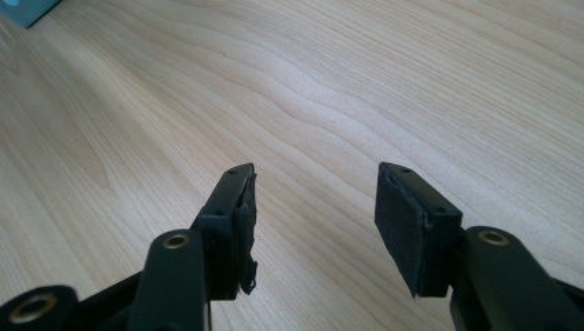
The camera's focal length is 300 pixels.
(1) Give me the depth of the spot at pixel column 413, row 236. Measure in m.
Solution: 0.074 meters, roughly.
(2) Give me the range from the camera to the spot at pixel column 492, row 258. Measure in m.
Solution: It's 0.061 meters away.
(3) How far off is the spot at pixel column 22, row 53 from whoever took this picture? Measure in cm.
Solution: Somewhere near 24.3 centimeters.
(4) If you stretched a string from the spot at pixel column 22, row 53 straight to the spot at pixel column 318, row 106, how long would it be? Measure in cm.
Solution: I get 25.1 centimeters.
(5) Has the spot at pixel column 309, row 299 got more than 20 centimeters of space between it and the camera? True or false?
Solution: False
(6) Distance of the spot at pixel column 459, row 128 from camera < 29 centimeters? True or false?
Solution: True
